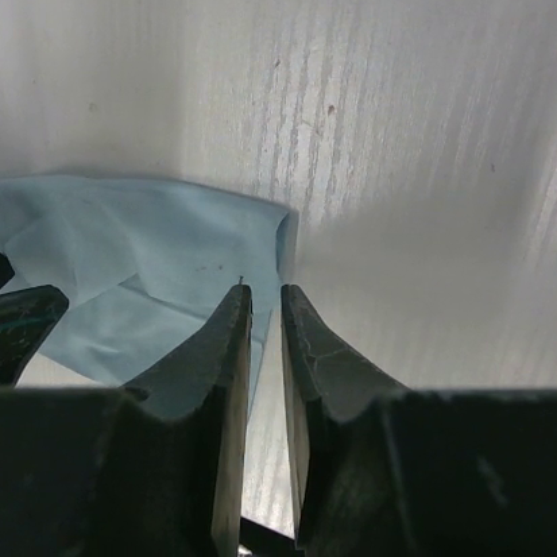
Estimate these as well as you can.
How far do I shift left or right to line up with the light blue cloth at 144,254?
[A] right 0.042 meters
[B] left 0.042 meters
B
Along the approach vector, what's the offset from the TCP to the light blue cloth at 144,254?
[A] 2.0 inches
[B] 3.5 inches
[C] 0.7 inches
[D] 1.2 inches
D
